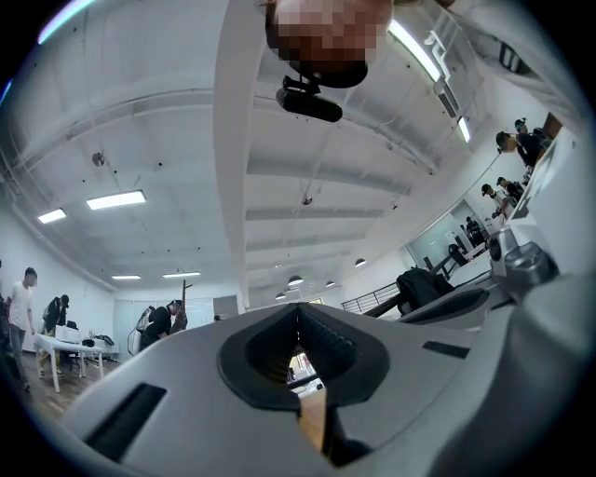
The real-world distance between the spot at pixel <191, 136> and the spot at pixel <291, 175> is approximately 185 cm.
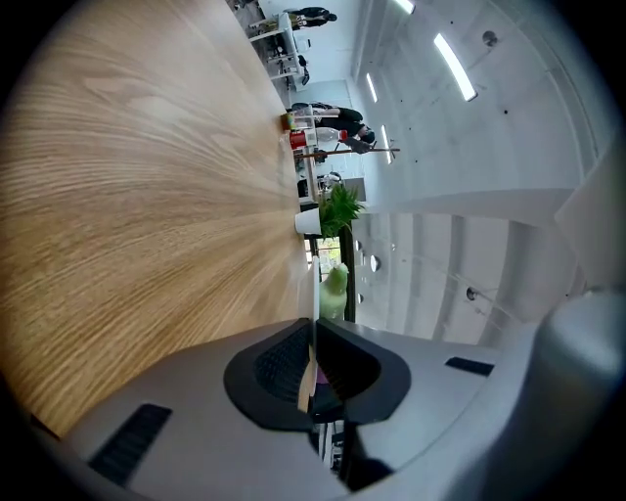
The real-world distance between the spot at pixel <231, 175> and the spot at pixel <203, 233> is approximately 10 cm.
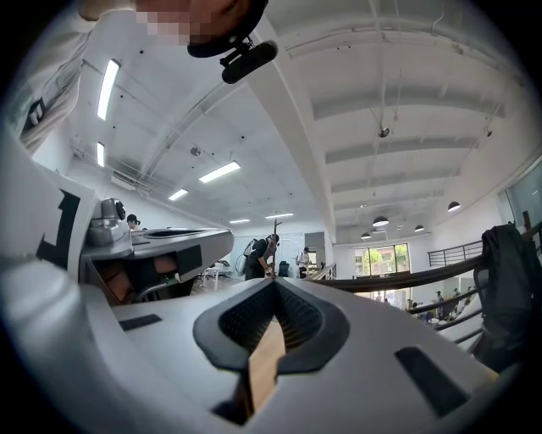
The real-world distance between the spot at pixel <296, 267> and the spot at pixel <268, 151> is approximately 440 cm.
